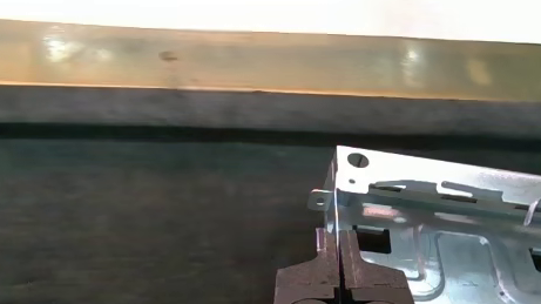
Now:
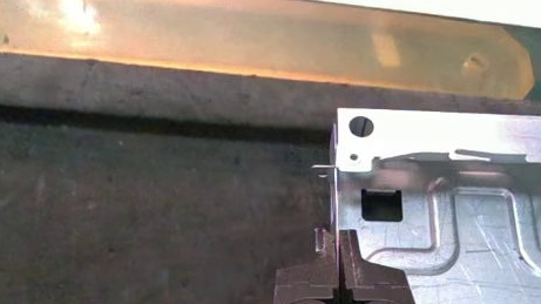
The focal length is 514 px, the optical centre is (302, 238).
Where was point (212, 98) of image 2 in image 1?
[353, 115]
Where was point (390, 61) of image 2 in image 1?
[481, 80]
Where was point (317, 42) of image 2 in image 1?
[424, 70]
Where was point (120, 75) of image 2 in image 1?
[282, 102]
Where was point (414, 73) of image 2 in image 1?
[504, 88]
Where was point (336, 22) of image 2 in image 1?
[436, 53]
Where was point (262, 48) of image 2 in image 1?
[382, 77]
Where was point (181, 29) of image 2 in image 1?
[319, 66]
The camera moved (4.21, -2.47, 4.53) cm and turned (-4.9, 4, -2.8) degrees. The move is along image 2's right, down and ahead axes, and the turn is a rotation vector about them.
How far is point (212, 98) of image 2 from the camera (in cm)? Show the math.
Same point in image 1: (353, 115)
Lens distortion: small
Corrected for the turn = (353, 115) rotated by (4.9, -4, 2.8) degrees = (325, 70)
Disparity in x = 325 - 212 = 113 px
Pixels from centre = 325 - 302 = 23 px
Depth = (focal length × move right - pixels from centre × move ahead) / disparity = (514 × 4.21 - 23 × 4.53) / 113 = (2163.94 - 104.19) / 113 = 2059.75 / 113 = 18.2 cm
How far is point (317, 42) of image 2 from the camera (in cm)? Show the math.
Same point in image 1: (424, 70)
Lens distortion: small
Corrected for the turn = (424, 70) rotated by (4.9, -4, 2.8) degrees = (399, 28)
Disparity in x = 399 - 317 = 82 px
Pixels from centre = 399 - 302 = 97 px
Depth = (focal length × move right - pixels from centre × move ahead) / disparity = (514 × 4.21 - 97 × 4.53) / 82 = (2163.94 - 439.41) / 82 = 1724.53 / 82 = 21.0 cm
